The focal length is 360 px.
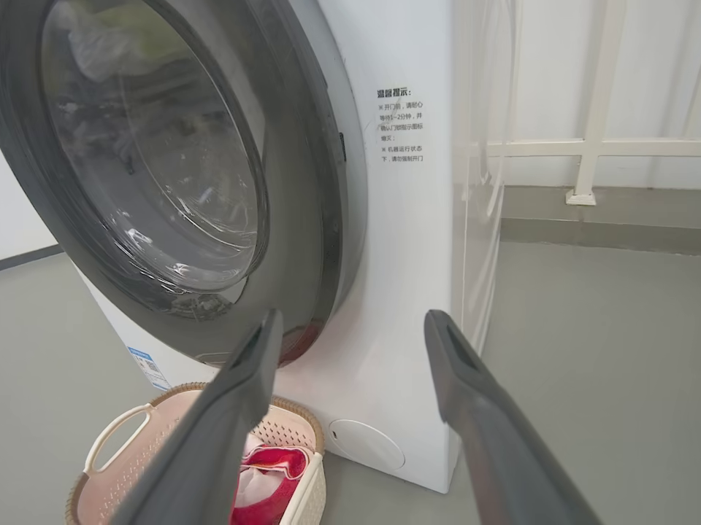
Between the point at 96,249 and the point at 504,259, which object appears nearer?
the point at 96,249

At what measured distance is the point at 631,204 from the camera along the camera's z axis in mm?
874

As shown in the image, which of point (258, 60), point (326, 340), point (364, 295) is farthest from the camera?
point (326, 340)

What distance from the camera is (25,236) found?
1.202m

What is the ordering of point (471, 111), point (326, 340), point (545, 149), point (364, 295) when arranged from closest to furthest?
point (471, 111), point (364, 295), point (326, 340), point (545, 149)

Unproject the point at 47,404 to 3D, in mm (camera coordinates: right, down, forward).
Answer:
(-608, 285, 687)

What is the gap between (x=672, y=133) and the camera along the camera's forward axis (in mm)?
803

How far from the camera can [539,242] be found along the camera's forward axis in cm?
90.5

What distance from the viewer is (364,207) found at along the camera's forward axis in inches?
10.32

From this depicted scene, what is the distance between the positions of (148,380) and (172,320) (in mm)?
391

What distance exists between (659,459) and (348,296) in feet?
1.535

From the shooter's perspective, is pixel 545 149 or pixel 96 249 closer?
pixel 96 249

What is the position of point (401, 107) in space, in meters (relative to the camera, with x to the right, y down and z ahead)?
(0.031, -0.096, 0.220)

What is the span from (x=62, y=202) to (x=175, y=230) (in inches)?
5.66

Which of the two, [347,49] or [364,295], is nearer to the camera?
[347,49]

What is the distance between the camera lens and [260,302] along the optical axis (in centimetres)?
33.3

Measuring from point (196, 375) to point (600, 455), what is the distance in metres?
0.573

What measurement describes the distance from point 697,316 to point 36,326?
150.3 cm

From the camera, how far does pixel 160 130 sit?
0.341m

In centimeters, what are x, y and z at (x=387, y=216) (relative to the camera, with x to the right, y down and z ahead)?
(2.7, -3.4, 26.4)

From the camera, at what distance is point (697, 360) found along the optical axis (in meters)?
0.562

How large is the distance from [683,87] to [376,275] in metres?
0.921

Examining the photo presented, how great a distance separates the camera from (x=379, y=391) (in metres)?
0.376
